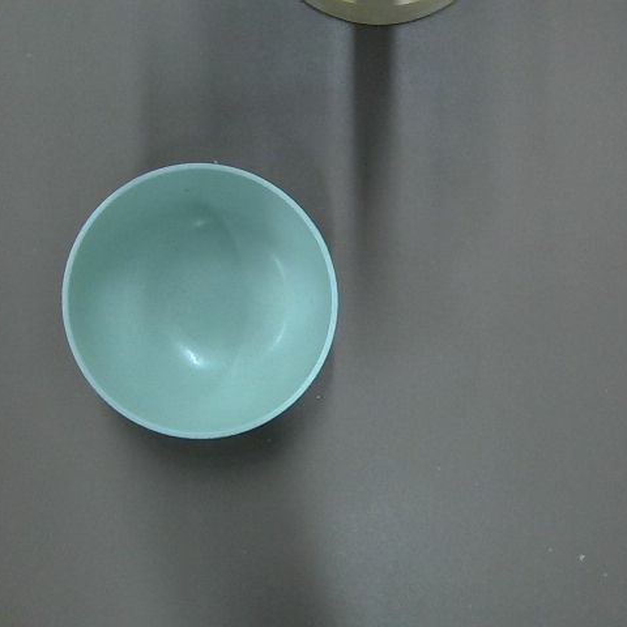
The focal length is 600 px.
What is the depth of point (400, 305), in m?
0.355
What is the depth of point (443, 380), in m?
0.356
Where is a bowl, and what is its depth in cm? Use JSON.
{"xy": [199, 288], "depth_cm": 35.1}
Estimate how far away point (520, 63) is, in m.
0.354
